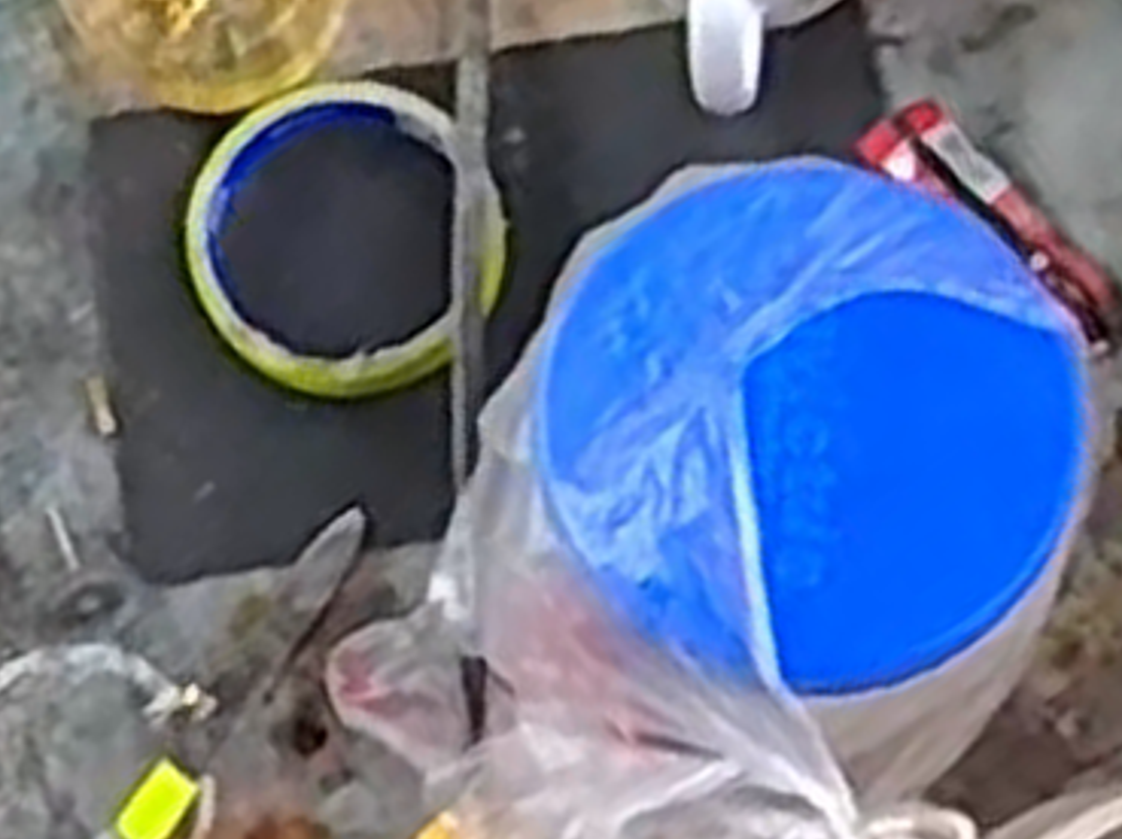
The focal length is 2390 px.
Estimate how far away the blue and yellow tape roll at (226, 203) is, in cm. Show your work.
Edge pixels: (180, 244), (505, 244)
Physical size ≈ 9.1 cm
Size in pixels = 505 − 180 = 325 px
Depth = focal length × physical size ÷ size in pixels = 2390 × 9.1 ÷ 325 = 66.9 cm
